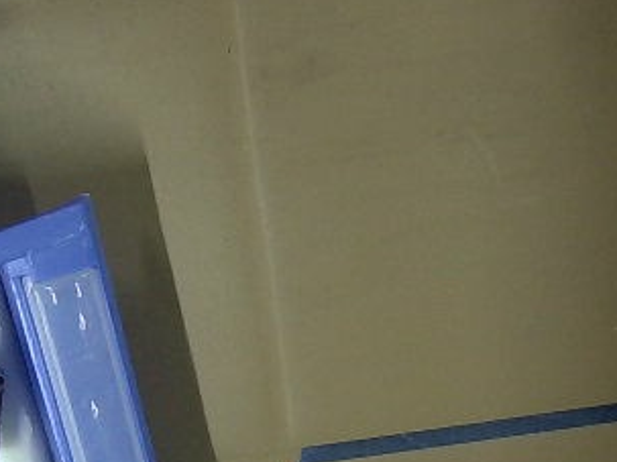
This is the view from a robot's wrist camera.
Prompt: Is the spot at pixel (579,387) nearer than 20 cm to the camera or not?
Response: Nope

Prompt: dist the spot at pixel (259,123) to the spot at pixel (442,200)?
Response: 9.2 cm

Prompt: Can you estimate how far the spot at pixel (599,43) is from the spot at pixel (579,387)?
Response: 16.8 cm

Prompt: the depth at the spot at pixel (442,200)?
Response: 43.9 cm

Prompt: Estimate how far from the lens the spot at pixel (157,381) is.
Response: 45.2 cm

